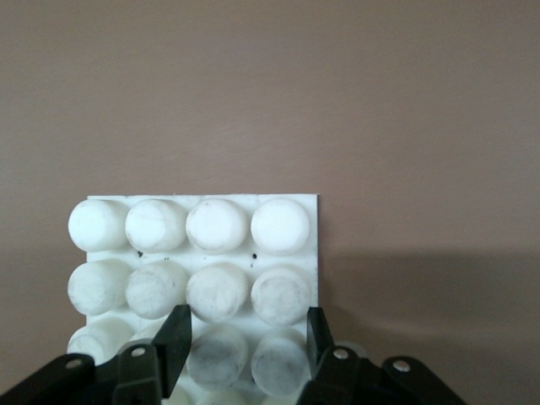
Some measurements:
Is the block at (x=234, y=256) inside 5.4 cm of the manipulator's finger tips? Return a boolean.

True

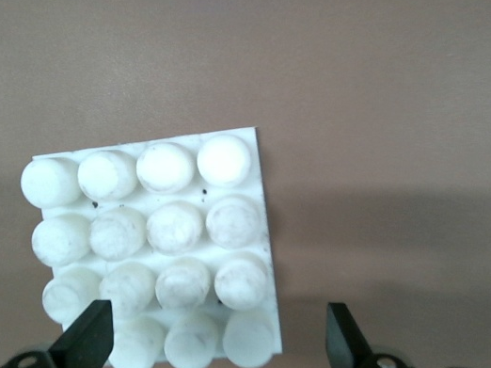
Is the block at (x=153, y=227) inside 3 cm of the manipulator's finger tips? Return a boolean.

False

